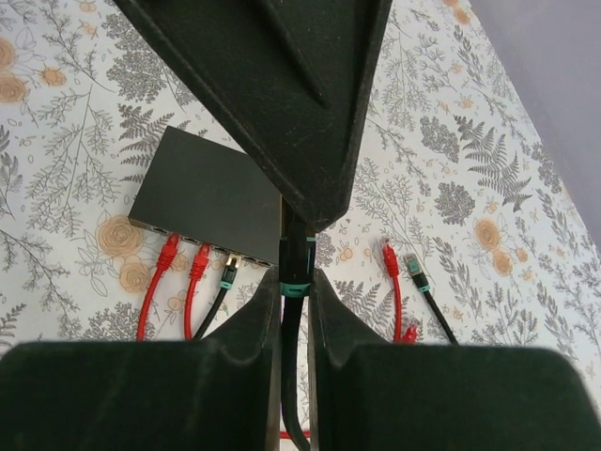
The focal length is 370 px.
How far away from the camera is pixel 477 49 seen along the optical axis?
1.844 ft

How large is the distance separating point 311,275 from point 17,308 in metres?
0.301

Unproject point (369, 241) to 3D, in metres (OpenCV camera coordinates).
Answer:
(0.077, 0.013, 0.417)

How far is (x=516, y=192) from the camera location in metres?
0.506

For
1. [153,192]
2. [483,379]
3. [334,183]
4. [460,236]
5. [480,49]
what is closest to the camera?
[483,379]

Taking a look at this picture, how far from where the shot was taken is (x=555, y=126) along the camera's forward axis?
546 mm

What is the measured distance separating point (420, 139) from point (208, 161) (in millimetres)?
278

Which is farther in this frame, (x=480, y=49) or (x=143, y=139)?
(x=480, y=49)

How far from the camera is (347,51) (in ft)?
0.290

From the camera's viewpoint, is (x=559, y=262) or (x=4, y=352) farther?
(x=559, y=262)

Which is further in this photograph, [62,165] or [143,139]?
[143,139]

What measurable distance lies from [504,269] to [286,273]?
435mm

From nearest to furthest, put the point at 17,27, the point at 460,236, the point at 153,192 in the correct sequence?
1. the point at 153,192
2. the point at 17,27
3. the point at 460,236

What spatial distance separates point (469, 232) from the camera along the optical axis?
1.519 ft

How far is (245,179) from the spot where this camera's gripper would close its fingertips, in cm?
23.1

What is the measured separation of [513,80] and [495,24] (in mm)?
93

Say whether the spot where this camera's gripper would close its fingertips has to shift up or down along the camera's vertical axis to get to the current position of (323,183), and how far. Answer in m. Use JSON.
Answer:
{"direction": "up", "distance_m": 0.032}

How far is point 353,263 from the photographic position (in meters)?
0.403

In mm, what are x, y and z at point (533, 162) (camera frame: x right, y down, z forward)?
(340, -99, 533)

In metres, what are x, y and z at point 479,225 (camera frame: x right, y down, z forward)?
(0.229, -0.005, 0.471)

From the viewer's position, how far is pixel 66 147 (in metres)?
0.345

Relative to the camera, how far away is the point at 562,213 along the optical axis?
524 millimetres

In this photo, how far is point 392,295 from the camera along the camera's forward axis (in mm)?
408

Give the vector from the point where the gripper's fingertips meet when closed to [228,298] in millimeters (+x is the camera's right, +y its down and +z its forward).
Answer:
(-68, 47, 205)

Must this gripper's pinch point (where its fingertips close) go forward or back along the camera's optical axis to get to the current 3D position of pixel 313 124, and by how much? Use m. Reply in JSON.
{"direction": "back", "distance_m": 0.055}

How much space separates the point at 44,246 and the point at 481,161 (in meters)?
0.517

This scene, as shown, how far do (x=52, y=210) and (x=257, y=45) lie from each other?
32.5 cm
